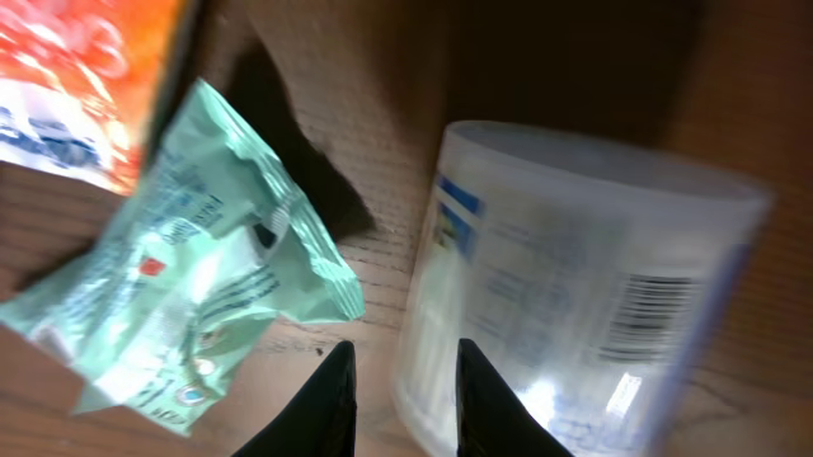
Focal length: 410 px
> Is the gap between the gripper fingertips and the green packet seen at 212,259 larger than 0.04 meters, measured in a straight line?
yes
> To bring the green packet seen at 212,259 to the small orange packet seen at 83,46, should the robot move it toward the left or the right side of the image?
left
> Take the green packet seen at 212,259 as the reference point: in the frame, is the small orange packet seen at 83,46 up or down from it?
up
